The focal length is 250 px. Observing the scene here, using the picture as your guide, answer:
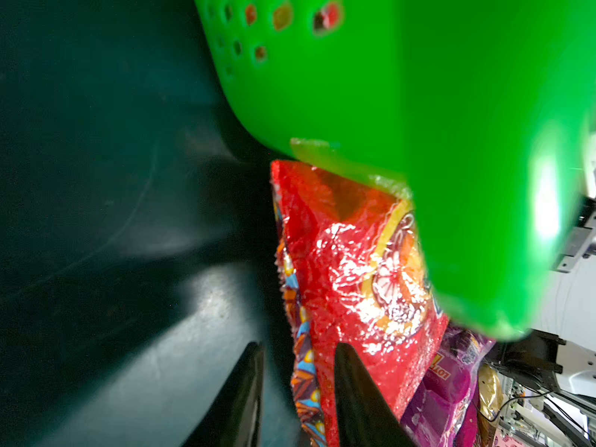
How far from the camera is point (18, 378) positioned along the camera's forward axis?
71mm

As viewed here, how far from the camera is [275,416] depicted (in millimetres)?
153

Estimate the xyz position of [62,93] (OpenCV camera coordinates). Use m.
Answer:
(-0.063, -0.032, 0.066)

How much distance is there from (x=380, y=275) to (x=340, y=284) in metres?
0.019

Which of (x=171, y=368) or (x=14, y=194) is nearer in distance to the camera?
(x=14, y=194)

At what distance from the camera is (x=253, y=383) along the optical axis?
7.9 cm

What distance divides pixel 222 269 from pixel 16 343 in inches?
2.38

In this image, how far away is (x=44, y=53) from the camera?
0.063m

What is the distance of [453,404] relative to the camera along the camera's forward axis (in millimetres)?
250

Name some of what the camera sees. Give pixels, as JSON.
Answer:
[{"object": "basket", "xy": [450, 116]}]

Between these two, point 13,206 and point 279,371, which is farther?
point 279,371

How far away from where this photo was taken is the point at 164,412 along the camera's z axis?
10.3 centimetres

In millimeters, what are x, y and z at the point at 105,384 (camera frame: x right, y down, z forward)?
(-65, 51, 86)

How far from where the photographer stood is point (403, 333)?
0.392 ft

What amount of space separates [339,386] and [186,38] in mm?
119

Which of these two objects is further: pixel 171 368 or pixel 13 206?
pixel 171 368

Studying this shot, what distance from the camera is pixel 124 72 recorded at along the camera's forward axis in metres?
0.074
